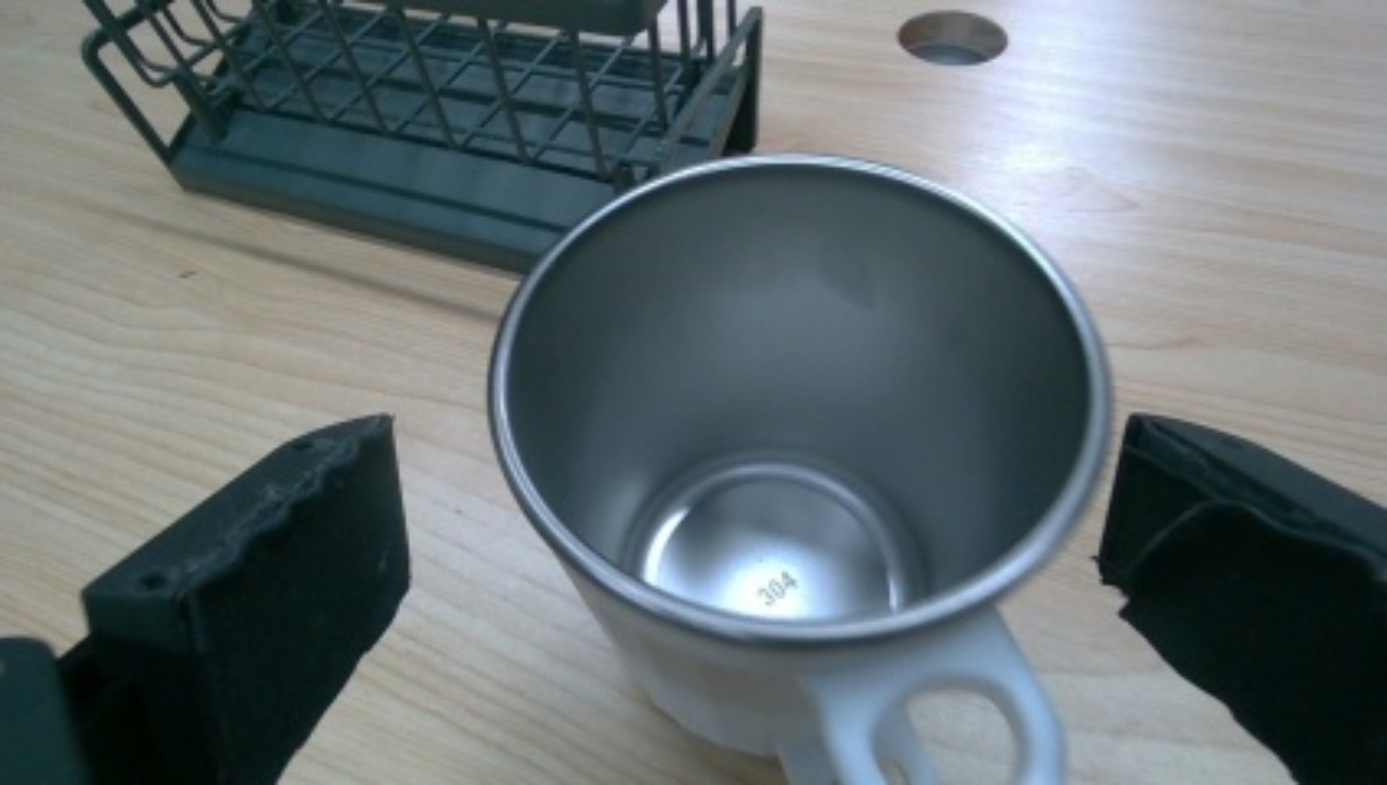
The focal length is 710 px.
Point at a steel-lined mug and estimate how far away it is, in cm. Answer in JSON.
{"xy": [803, 443], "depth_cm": 14.5}
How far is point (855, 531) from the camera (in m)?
0.138
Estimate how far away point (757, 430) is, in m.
0.146
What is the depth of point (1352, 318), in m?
0.218
